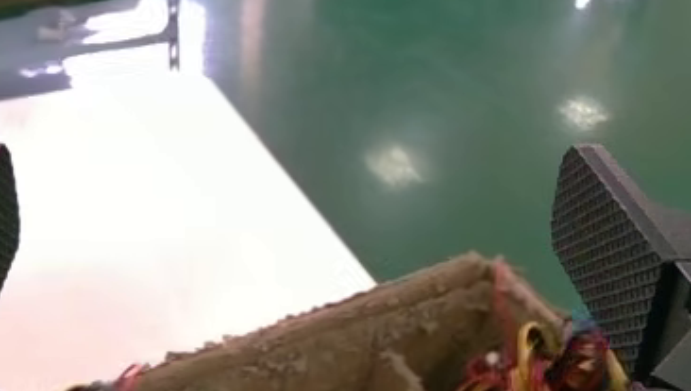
<question>Let me know how far beyond point x=250, y=142 point x=352, y=101 sits along the viewing direction. In meters, please. Answer in a sentence.</question>
<answer>In this image, point x=352, y=101 is behind point x=250, y=142 by roughly 1.49 metres.</answer>
<question>Let me know how far beyond point x=10, y=359 point x=399, y=161 sits along the viewing direction. In meters, please. Answer in a sentence.</question>
<answer>In this image, point x=399, y=161 is behind point x=10, y=359 by roughly 1.57 metres.</answer>
<question>Let me know how far beyond point x=34, y=34 point x=310, y=74 sits along the viewing direction. In meters, please. Answer in a sentence.</question>
<answer>In this image, point x=310, y=74 is behind point x=34, y=34 by roughly 0.90 metres.</answer>
